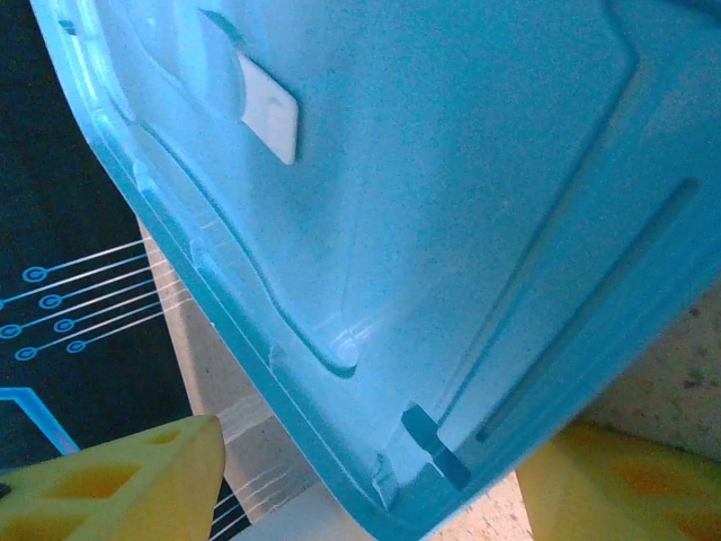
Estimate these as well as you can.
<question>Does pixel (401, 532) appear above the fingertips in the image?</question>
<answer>No.</answer>
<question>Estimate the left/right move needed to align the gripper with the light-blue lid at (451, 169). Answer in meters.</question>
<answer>The sideways correction needed to align the end effector with the light-blue lid at (451, 169) is 0.015 m to the right.</answer>
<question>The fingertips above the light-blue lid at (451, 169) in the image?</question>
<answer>No.</answer>
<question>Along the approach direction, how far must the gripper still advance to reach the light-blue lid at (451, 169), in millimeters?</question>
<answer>Measured along the approach axis, the fingertips are short of the light-blue lid at (451, 169) by 16 mm.</answer>
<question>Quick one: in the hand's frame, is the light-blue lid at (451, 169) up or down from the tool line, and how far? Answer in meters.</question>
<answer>The up/down offset of the light-blue lid at (451, 169) from the tool axis, in the gripper's frame, is 0.053 m up.</answer>
